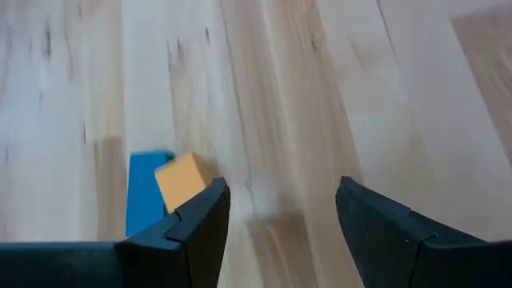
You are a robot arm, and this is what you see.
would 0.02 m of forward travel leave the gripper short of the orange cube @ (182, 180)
yes
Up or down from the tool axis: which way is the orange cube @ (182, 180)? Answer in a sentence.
Go down.
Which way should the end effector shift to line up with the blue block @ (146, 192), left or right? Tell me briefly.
Should be left.
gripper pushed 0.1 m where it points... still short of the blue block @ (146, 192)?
no
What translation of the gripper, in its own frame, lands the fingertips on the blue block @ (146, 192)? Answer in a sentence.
It's 0.088 m to the left, 0.036 m down and 0.062 m forward.
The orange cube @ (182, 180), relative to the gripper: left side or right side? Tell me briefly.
Left for the orange cube @ (182, 180).
